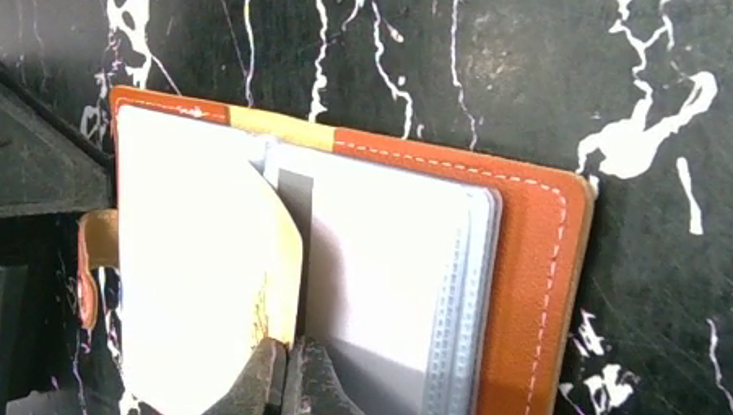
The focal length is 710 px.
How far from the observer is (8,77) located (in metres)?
0.210

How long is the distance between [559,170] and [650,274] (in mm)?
22

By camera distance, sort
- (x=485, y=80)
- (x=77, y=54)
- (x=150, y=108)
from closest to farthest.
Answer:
1. (x=485, y=80)
2. (x=150, y=108)
3. (x=77, y=54)

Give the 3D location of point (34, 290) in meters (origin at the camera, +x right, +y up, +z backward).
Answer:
(-0.129, -0.032, -0.265)

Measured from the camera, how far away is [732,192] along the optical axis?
0.337 ft

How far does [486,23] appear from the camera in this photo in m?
0.130

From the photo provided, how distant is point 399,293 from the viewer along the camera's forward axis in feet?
0.440

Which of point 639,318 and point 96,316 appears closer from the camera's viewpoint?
point 639,318

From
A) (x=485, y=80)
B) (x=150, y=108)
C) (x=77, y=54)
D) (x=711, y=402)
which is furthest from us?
(x=77, y=54)

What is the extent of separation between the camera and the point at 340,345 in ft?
0.483

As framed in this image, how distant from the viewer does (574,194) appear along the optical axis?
0.382ft

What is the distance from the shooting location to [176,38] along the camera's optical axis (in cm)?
20.3

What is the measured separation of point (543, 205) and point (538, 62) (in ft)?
0.080

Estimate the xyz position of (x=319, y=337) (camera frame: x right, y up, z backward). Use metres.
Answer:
(-0.010, -0.028, -0.152)

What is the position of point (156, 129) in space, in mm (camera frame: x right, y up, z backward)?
(-57, 21, -192)

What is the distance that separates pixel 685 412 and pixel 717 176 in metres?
0.036

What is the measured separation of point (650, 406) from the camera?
0.112m

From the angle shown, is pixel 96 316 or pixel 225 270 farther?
pixel 96 316

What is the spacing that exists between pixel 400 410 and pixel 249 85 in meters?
0.091

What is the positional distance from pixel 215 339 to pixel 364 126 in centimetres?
7.2

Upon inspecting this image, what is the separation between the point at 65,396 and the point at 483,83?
0.246 meters

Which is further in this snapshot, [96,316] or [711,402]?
[96,316]

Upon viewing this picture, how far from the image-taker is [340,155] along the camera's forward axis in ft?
0.485
